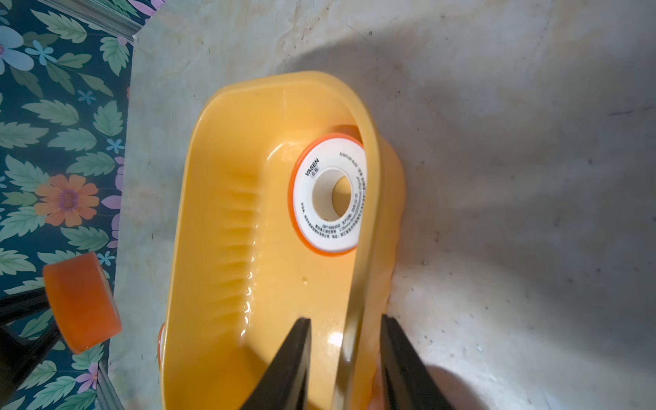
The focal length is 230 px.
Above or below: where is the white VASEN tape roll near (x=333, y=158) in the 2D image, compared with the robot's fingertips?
above
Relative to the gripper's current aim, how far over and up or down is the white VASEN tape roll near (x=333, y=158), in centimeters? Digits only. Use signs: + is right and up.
(+0, +5)
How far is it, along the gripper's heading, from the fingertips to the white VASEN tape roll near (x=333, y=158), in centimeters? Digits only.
7
